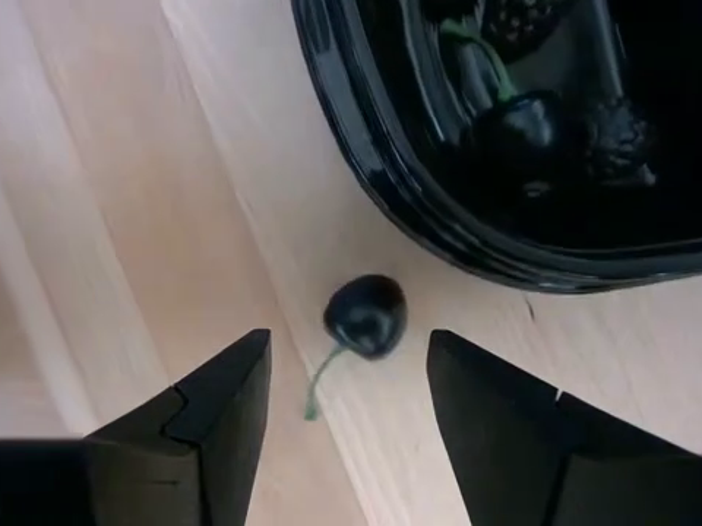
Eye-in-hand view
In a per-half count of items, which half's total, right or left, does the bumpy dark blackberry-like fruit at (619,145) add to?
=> right
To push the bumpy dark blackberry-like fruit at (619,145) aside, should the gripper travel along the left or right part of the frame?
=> right
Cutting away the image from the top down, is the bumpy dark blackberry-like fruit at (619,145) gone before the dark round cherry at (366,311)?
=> yes
